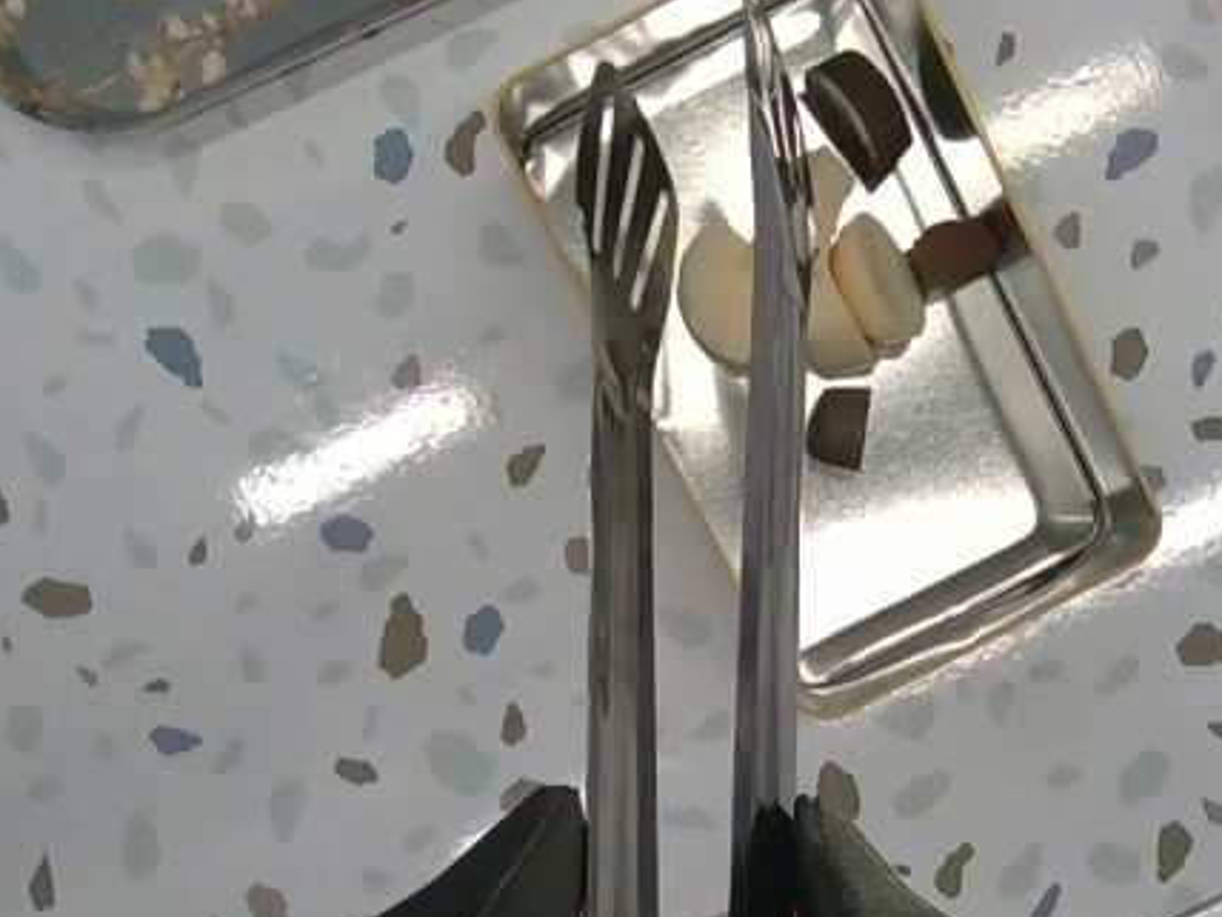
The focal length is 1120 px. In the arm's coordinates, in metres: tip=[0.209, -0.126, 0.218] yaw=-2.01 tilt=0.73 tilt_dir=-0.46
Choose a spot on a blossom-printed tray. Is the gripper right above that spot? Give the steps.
Blossom-printed tray: at (89, 29)
Spot straight below the gripper: (699, 627)
Offset right in the image ≈ -0.178 m
Offset up in the image ≈ 0.174 m
Image right, in the arm's axes = (cos(yaw), sin(yaw)) = (cos(-2.01), sin(-2.01)) = (-0.425, -0.905)
Image up, in the arm's axes = (-sin(yaw), cos(yaw)) = (0.905, -0.425)
Move = offset right × image right + offset up × image up = -0.178 × (-0.425, -0.905) + 0.174 × (0.905, -0.425) = (0.233, 0.087) m
Goal = tip + move = (0.209, -0.126) + (0.233, 0.087) = (0.442, -0.039) m
Length of the move = √(0.233² + 0.087²) = 0.249 m
Lined up (within 0.02 m)? 0.249 ≥ 0.02, so no
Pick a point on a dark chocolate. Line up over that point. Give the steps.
Dark chocolate: at (837, 415)
Spot straight below the gripper: (699, 627)
Offset right in the image ≈ 0.040 m
Offset up in the image ≈ 0.065 m
Image right, in the arm's axes = (cos(yaw), sin(yaw)) = (cos(-2.01), sin(-2.01)) = (-0.425, -0.905)
Image up, in the arm's axes = (-sin(yaw), cos(yaw)) = (0.905, -0.425)
Move = offset right × image right + offset up × image up = 0.040 × (-0.425, -0.905) + 0.065 × (0.905, -0.425) = (0.042, -0.064) m
Goal = tip + move = (0.209, -0.126) + (0.042, -0.064) = (0.251, -0.190) m
Length of the move = √(0.042² + (-0.064)²) = 0.077 m
Already lined up (within 0.02 m)? 0.077 ≥ 0.02, so no
